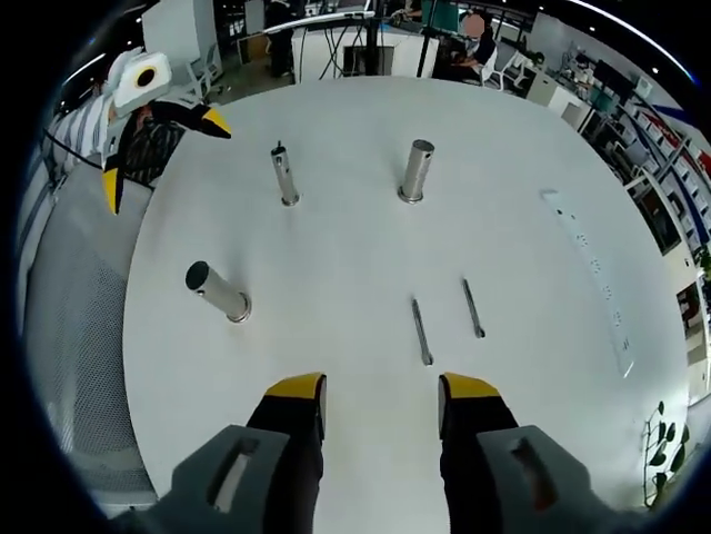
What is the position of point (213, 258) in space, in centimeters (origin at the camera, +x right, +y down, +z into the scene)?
(-15.1, -1.3, 19.1)

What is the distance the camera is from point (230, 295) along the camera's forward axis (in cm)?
14.7

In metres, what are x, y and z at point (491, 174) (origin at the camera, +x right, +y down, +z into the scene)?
(0.163, -0.132, 0.268)

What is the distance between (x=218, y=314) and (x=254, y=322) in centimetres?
3.8

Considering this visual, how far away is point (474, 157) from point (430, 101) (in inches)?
7.61

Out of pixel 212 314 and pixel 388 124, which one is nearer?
pixel 212 314

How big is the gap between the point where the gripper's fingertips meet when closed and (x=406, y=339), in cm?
5.1

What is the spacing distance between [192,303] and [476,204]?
30.8 cm

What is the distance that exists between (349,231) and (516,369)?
19.2cm

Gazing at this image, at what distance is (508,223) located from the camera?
0.753ft

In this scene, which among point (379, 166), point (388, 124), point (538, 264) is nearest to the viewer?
point (538, 264)

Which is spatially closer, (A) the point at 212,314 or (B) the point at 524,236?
(A) the point at 212,314

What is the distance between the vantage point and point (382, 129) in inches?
11.58

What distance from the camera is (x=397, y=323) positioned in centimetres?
17.6

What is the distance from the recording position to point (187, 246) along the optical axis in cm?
19.6

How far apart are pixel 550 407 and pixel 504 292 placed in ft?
0.411

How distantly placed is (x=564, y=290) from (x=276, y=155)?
318 mm

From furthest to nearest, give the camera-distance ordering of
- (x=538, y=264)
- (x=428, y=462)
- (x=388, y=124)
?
(x=388, y=124)
(x=538, y=264)
(x=428, y=462)

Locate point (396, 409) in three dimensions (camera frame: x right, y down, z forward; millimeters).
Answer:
(18, 98, 147)

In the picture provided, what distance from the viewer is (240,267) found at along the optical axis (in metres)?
0.189

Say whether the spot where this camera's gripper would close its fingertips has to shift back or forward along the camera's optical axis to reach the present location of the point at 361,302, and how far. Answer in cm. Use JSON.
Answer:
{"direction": "forward", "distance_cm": 5.6}

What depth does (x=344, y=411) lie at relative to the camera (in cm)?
14.4

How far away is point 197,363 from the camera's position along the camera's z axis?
14.8cm

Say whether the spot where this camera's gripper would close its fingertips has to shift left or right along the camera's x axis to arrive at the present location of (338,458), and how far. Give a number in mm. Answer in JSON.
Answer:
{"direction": "left", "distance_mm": 27}

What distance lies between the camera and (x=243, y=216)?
0.702 feet

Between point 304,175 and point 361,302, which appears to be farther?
point 304,175

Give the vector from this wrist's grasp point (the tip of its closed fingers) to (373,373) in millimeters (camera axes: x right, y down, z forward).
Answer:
(-2, 10, 33)
